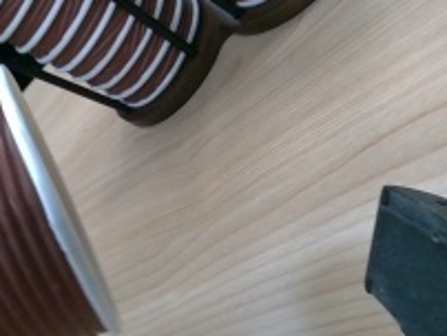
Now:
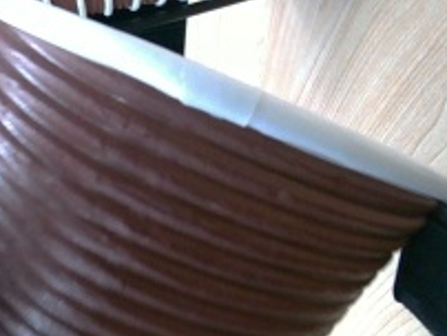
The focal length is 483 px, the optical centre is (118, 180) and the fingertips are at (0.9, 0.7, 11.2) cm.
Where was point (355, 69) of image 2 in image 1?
[132, 193]
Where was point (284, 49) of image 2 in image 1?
[97, 147]
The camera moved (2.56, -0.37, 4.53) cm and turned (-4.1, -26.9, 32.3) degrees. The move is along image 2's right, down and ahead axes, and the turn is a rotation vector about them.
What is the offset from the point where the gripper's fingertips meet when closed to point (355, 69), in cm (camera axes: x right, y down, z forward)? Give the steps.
Match in image 1: (132, 193)
Lens distortion: small, but the parallax is too slight for a reliable depth
Depth ≈ 23.7 cm
Right of the camera = (x − centre x) × depth / focal length = (355 − 118) × 23.7 / 483 = 11.6 cm
Down from the camera = (y − centre y) × depth / focal length = (69 − 180) × 23.7 / 483 = -5.4 cm
Offset = (right, down, depth) − fingertips = (11.6, -5.4, 23.7) − (0.9, 0.7, 11.2) = (10.7, -6.1, 12.5) cm
Would closing now pinch that exact spot? no
